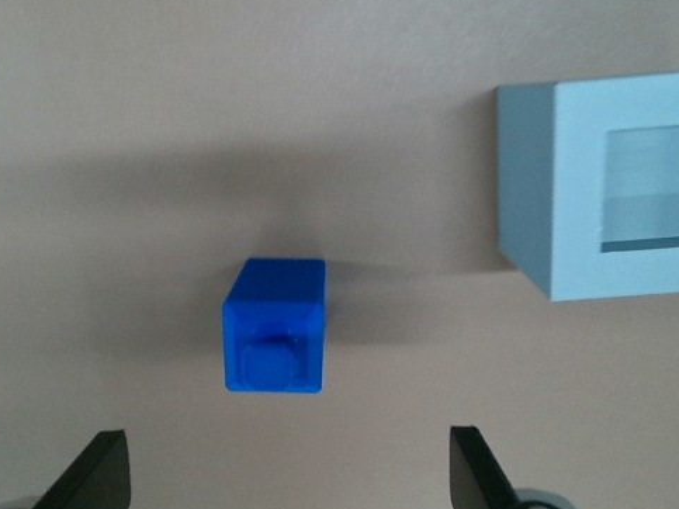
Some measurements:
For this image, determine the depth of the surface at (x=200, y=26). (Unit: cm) Approximately 27.1 cm.
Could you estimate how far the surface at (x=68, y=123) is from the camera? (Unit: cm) The surface at (x=68, y=123) sits about 28.4 cm away.
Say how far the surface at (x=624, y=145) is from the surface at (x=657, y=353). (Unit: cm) It's about 16.4 cm.
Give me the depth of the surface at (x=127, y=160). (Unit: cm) That's 29.0 cm.
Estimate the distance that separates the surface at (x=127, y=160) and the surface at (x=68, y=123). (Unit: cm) roughly 3.6 cm
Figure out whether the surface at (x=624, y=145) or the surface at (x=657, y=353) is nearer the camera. I'd say the surface at (x=624, y=145).
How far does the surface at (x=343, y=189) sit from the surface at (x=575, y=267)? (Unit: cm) approx 12.5 cm
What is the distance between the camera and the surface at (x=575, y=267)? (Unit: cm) Its depth is about 22.6 cm.
